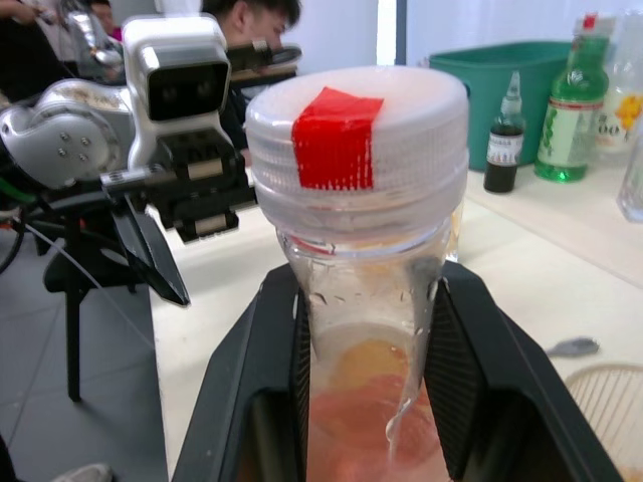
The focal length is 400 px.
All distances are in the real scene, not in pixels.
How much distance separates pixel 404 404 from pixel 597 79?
539mm

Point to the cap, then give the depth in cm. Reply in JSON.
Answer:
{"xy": [357, 140], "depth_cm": 5.6}

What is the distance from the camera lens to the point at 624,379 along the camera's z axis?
0.529 ft

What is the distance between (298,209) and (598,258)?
418 millimetres

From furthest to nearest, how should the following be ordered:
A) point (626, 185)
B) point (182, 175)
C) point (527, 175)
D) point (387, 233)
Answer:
point (527, 175) > point (626, 185) > point (182, 175) > point (387, 233)

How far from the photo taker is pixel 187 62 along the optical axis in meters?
0.18

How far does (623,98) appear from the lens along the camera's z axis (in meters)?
0.50

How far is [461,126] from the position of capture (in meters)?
0.06

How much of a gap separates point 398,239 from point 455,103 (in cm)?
2.3

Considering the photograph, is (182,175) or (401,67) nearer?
(401,67)

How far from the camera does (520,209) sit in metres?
0.47

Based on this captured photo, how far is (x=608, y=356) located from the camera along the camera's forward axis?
0.896 feet

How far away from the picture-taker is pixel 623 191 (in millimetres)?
431

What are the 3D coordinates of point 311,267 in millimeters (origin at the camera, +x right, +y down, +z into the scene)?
(-2, 5, 70)

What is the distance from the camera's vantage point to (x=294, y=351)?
0.06 m

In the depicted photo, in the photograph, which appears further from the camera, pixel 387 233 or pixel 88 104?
pixel 88 104

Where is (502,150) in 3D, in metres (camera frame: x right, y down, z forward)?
(0.219, -0.107, 0.477)

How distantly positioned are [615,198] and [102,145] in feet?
1.81
